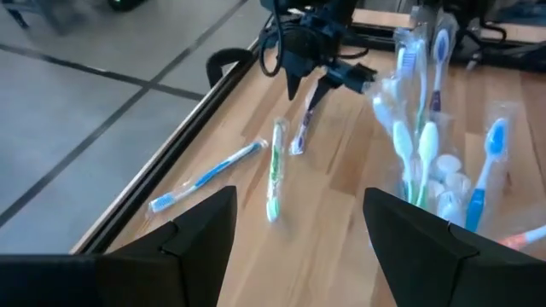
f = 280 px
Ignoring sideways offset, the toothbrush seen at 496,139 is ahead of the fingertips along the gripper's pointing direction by 0.12 m.
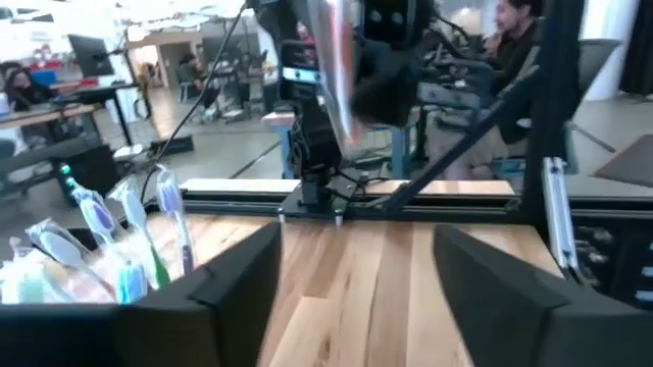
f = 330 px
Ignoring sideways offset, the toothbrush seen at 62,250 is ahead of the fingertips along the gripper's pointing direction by 0.12 m.
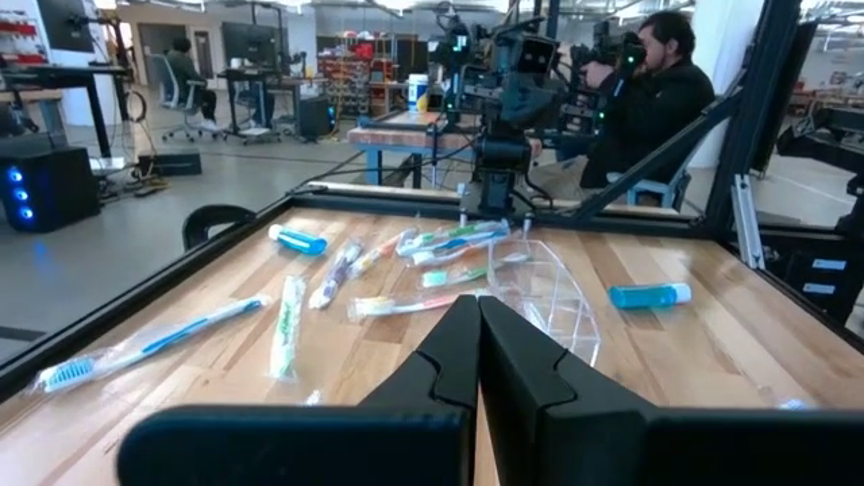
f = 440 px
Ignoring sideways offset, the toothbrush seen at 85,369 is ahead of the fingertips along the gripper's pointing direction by 0.17 m.
